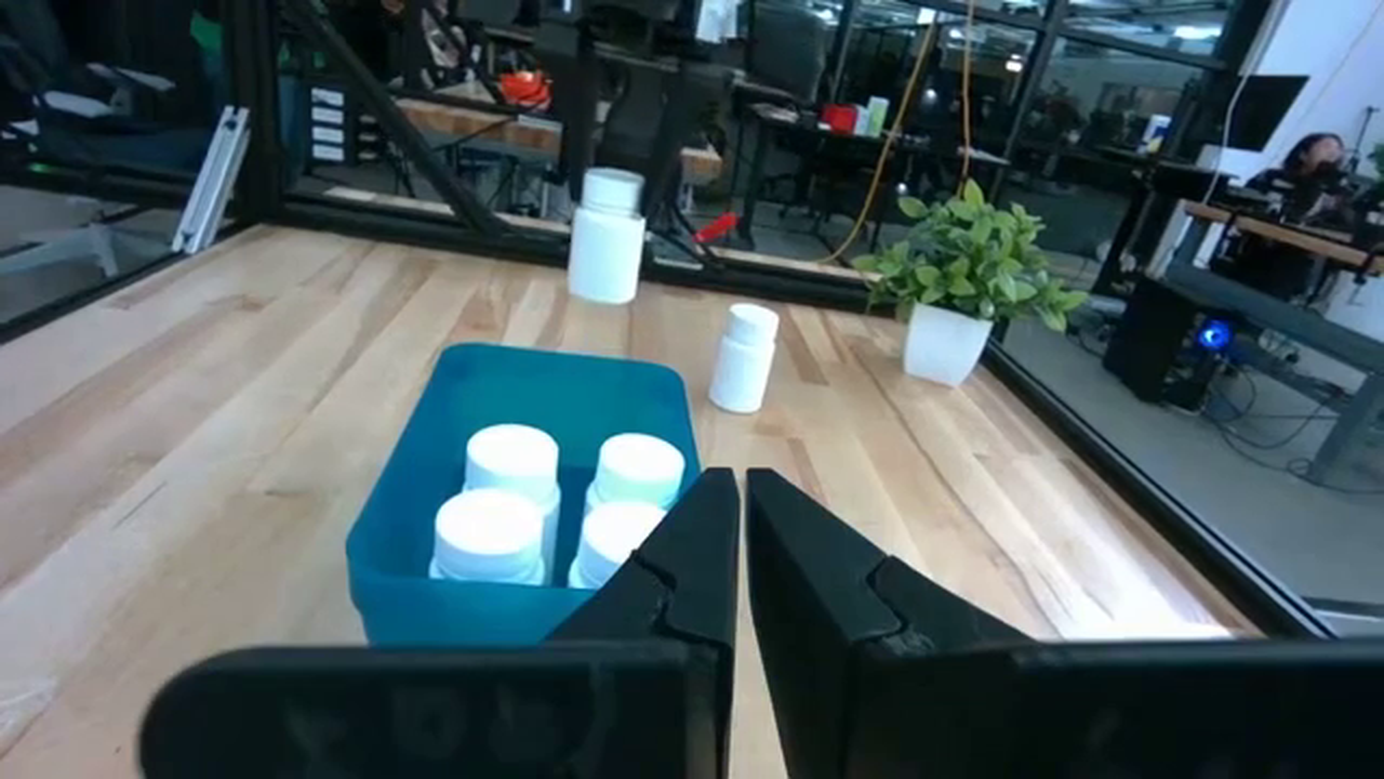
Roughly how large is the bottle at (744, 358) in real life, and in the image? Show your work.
Physical size ≈ 7.6 cm
Edge pixels: (733, 412), (756, 306)
Apparent size = √((756 - 733)² + (412 - 306)²) = 108 px
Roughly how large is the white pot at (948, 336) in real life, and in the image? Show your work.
Physical size ≈ 6.0 cm
Edge pixels: (907, 337), (978, 355)
Apparent size = √((978 - 907)² + (355 - 337)²) = 73 px
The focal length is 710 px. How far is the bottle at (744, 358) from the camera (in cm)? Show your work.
Depth = focal length × physical size / apparent size = 710 × 7.6 / 108 = 50.0 cm
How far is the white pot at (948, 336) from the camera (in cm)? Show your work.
Depth = focal length × physical size / apparent size = 710 × 6.0 / 73 = 58.4 cm
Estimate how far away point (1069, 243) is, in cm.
384.5
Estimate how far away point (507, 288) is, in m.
0.638
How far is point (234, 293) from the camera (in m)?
0.526
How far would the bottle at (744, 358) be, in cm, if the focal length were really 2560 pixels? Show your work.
Depth = focal length × physical size / apparent size = 2560 × 7.6 / 108 = 180.1 cm
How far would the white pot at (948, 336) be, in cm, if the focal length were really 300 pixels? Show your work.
Depth = focal length × physical size / apparent size = 300 × 6.0 / 73 = 24.7 cm
